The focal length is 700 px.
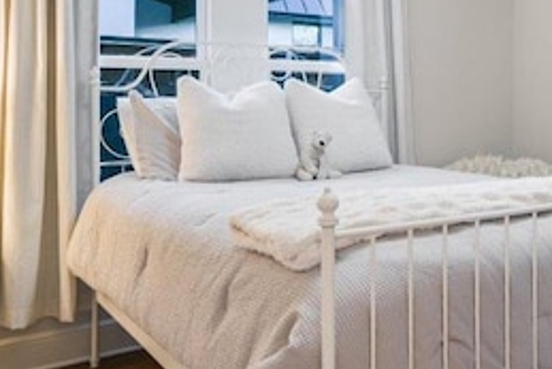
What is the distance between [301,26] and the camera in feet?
12.6

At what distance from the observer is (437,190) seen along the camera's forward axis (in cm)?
214

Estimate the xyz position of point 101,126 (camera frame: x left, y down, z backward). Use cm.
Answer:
(76, -27, -340)

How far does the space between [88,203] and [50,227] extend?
10.7 inches

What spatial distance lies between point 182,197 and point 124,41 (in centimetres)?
120

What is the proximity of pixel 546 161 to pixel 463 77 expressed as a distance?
752mm

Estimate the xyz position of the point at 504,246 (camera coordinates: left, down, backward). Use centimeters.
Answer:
(-58, 16, -173)

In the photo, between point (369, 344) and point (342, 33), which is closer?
point (369, 344)

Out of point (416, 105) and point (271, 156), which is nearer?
point (271, 156)

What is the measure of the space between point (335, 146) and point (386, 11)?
3.57ft

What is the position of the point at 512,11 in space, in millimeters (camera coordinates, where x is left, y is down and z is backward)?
(-1557, -1139, -4367)

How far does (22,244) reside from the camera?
3156mm

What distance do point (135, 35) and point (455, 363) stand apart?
95.1 inches

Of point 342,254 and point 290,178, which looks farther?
point 290,178

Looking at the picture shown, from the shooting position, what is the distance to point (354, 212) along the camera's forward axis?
1785mm

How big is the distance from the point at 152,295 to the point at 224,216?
334 millimetres

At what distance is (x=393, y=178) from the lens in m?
3.09

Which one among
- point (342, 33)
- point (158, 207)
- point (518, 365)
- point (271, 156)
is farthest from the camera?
point (342, 33)

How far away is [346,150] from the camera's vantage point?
324 cm

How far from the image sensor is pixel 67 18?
312 centimetres

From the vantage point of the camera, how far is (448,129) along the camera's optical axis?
423 centimetres

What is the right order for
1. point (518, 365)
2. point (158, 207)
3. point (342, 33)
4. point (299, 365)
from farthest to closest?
point (342, 33) > point (158, 207) > point (518, 365) > point (299, 365)

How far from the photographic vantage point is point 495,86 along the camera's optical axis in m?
4.36
